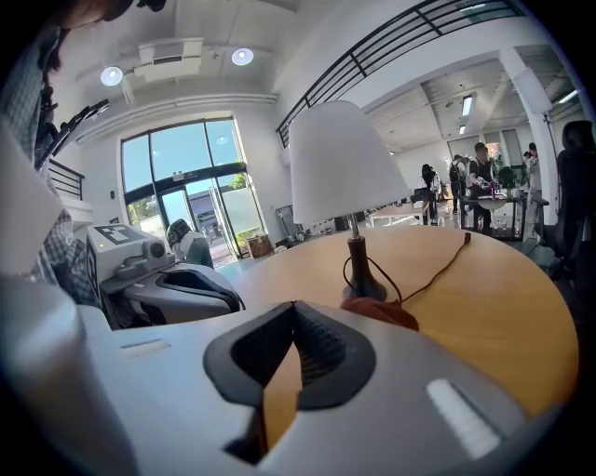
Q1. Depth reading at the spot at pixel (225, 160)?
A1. The spot at pixel (225, 160) appears at a camera distance of 343.9 cm.

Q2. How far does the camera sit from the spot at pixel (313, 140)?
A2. The distance from the camera to the spot at pixel (313, 140) is 16.3 cm.

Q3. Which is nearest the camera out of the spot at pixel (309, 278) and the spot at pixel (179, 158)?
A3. Between the spot at pixel (309, 278) and the spot at pixel (179, 158), the one that comes first in depth is the spot at pixel (309, 278).

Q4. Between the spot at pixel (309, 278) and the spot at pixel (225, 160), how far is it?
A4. Measured point to point, the spot at pixel (225, 160) and the spot at pixel (309, 278) are 425.2 cm apart.

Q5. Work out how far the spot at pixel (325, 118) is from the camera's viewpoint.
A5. The camera is separated from the spot at pixel (325, 118) by 15.3 cm.

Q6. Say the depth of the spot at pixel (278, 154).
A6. From the lens, the spot at pixel (278, 154) is about 389.4 cm away.

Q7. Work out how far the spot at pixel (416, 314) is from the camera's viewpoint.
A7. The camera is separated from the spot at pixel (416, 314) by 17.4 cm.

